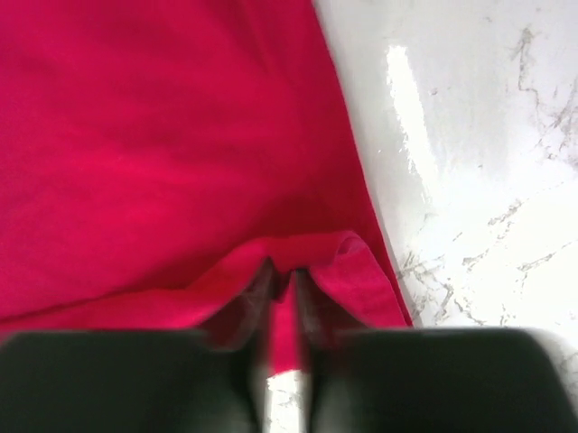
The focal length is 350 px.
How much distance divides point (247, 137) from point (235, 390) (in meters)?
0.124

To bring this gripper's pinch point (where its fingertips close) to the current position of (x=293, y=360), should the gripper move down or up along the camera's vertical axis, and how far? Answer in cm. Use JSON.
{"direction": "down", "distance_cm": 7.2}

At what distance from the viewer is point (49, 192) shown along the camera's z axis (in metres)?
0.189

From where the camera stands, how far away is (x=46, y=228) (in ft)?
0.666

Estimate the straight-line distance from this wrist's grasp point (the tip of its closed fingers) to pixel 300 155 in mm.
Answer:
51

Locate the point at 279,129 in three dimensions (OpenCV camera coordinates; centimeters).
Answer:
(-0.3, -3.9, 15.6)

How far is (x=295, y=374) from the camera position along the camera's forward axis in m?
0.244

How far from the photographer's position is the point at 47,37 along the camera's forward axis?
0.146m

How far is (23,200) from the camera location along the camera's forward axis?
0.193 metres

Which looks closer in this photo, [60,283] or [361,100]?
[361,100]

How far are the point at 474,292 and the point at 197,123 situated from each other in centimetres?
16.5

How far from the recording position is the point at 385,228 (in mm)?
173

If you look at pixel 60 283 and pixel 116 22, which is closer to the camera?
pixel 116 22

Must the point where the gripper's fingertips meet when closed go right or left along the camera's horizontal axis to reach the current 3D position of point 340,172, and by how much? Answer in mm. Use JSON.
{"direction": "right", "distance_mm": 26}

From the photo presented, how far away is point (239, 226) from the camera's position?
0.601ft

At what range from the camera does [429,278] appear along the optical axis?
0.185 metres

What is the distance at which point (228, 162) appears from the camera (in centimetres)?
16.7

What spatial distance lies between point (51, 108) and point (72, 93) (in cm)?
1.5

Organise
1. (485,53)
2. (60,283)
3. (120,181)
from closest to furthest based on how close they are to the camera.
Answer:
(485,53), (120,181), (60,283)

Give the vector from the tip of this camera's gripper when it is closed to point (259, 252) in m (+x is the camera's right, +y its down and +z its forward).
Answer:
(-0.012, -0.004, 0.025)

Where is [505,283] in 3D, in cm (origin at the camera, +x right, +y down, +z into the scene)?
(11.2, 3.4, 18.0)

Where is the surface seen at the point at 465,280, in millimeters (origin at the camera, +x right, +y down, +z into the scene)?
(93, 33, 183)

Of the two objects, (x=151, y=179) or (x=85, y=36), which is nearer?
(x=85, y=36)

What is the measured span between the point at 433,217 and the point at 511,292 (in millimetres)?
64

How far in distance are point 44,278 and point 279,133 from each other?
0.604 feet

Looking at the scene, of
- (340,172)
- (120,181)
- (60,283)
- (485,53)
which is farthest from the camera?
(60,283)

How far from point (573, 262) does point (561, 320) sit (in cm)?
4.0
